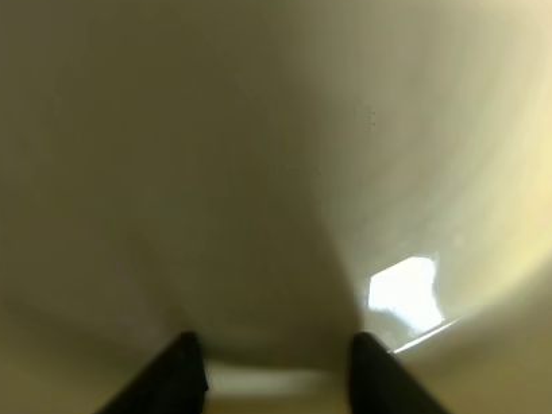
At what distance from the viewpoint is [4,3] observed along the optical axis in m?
0.083

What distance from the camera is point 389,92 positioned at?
9.2 centimetres

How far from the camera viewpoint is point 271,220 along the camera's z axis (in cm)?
9.8

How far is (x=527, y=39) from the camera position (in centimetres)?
9.0

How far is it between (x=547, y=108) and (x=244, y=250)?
7.3cm

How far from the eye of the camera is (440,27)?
8.8 centimetres

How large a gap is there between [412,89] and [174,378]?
74mm

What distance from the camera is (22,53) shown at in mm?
86

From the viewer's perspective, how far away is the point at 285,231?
9.9 centimetres

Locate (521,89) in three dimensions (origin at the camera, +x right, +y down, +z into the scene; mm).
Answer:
(53, -25, 94)

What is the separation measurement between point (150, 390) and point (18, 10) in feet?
0.246

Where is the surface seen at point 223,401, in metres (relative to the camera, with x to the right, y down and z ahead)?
(-0.013, 0.048, 0.108)

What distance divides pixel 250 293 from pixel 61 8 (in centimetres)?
7.1

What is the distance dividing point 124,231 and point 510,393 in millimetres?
98

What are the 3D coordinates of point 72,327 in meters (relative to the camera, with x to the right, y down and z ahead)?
(-0.048, 0.028, 0.102)

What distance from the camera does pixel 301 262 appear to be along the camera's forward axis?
0.101 meters

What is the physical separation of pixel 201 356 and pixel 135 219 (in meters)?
0.033

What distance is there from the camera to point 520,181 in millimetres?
100
